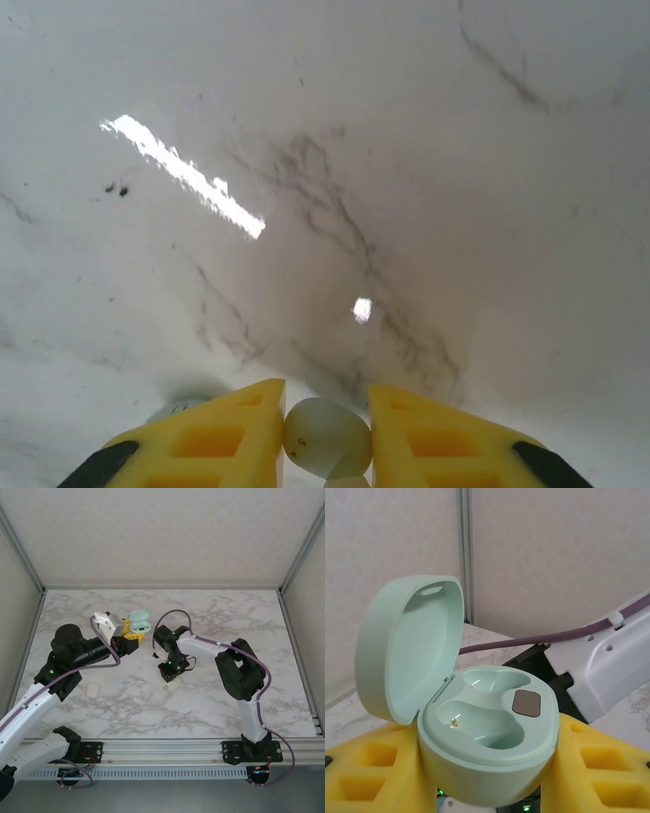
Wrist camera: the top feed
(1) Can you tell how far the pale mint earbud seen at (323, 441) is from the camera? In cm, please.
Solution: 8.3 cm.
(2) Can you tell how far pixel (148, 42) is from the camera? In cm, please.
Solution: 7.1 cm.
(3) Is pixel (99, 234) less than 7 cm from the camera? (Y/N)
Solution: N.
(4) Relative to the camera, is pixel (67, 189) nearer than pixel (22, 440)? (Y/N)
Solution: Y.
